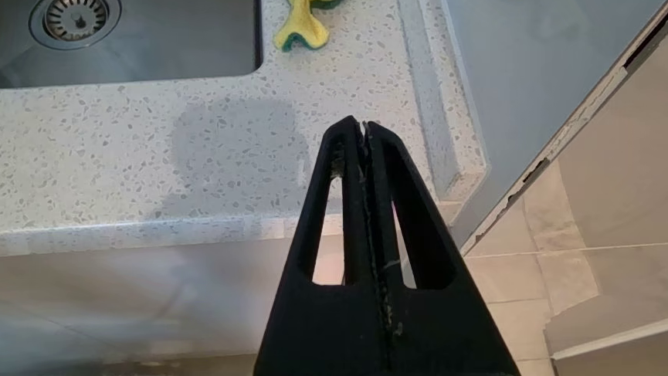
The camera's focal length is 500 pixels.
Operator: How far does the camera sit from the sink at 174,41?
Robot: 60.1 cm.
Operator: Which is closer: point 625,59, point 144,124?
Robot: Point 625,59.
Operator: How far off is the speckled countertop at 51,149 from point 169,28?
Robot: 37.2 cm.
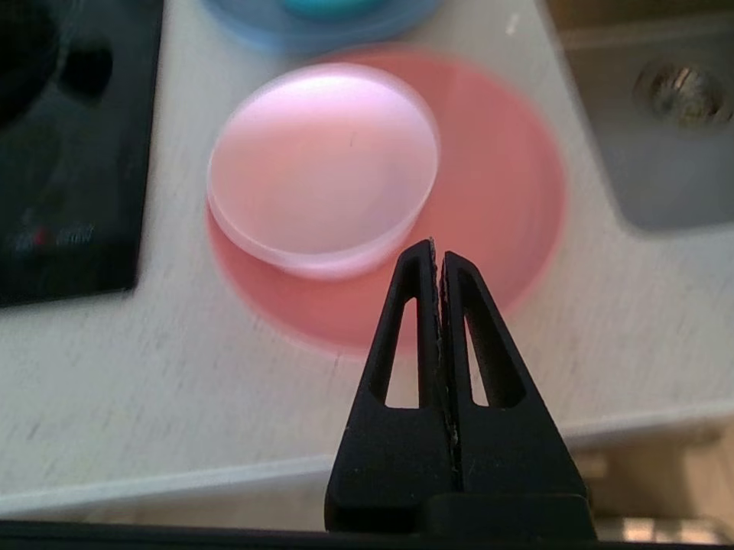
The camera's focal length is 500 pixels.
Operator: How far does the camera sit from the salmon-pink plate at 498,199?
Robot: 29.3 cm.
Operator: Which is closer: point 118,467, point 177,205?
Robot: Point 118,467.
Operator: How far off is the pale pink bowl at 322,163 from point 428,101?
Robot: 8.2 cm.
